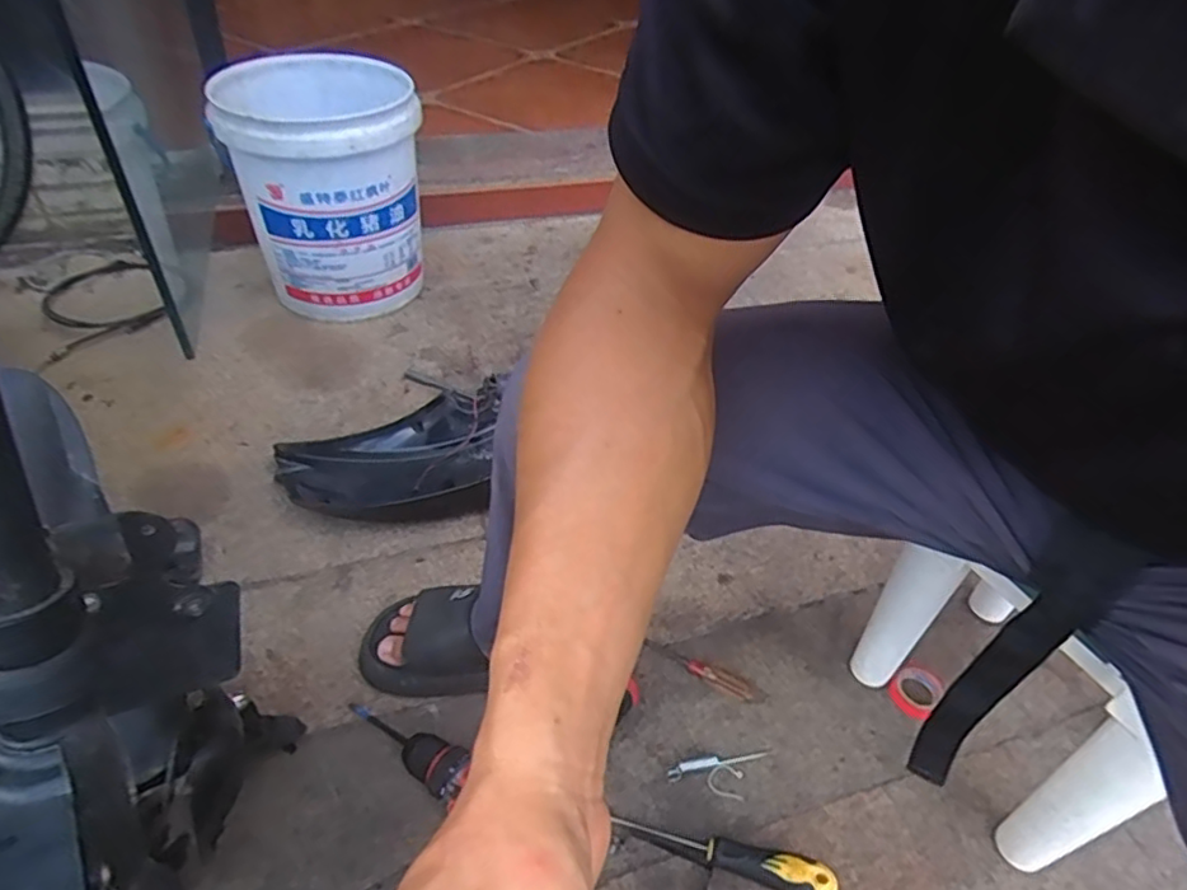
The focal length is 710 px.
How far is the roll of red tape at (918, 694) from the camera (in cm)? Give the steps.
Edge pixels: (892, 676), (936, 705)
True size ≈ 5.6 cm
Apparent size = √((936 - 892)² + (705 - 676)²) = 53 px
Distance = focal length · true size / apparent size = 710 · 5.6 / 53 = 75.0 cm
